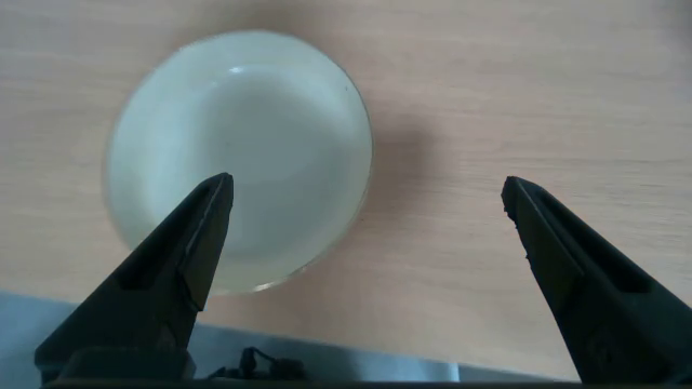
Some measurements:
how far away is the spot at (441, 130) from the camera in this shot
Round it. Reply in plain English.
The depth of the spot at (441, 130) is 20 centimetres.
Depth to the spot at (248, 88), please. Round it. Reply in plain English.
The camera is separated from the spot at (248, 88) by 22 centimetres.
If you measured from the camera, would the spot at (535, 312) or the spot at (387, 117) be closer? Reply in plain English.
Comparing how far the spot at (535, 312) and the spot at (387, 117) are from the camera, the nearer is the spot at (535, 312).
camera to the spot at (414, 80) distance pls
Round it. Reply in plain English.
From the look of it, the spot at (414, 80) is 21 centimetres from the camera.
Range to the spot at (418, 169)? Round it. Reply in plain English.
The distance from the camera to the spot at (418, 169) is 20 centimetres.
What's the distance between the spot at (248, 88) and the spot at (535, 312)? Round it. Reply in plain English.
As the crow flies, the spot at (248, 88) to the spot at (535, 312) is 20 centimetres.
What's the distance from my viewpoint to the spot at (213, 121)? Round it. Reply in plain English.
Measured from the camera, the spot at (213, 121) is 21 centimetres away.
